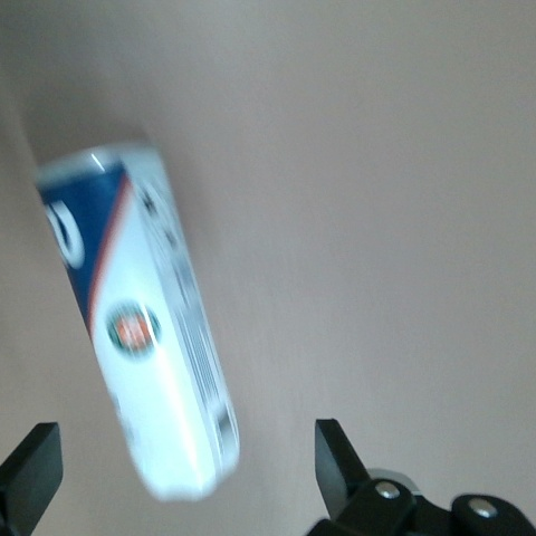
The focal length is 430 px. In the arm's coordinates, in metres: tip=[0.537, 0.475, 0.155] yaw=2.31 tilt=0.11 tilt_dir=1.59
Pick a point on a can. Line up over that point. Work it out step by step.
Can: at (146, 346)
Where the gripper would land: (185, 365)
Offset right in the image ≈ -0.018 m
Offset up in the image ≈ 0.013 m
Image right, in the arm's axes = (cos(yaw), sin(yaw)) = (cos(2.31), sin(2.31)) = (-0.674, 0.739)
Image up, in the arm's axes = (-sin(yaw), cos(yaw)) = (-0.739, -0.674)
Move = offset right · image right + offset up · image up = -0.018 · (-0.674, 0.739) + 0.013 · (-0.739, -0.674) = (0.003, -0.022) m
Goal = tip + move = (0.537, 0.475) + (0.003, -0.022) = (0.540, 0.453) m
Length of the move = √(0.003² + (-0.022)²) = 0.022 m
Already lined up (within 0.02 m)? 0.022 ≥ 0.02, so no
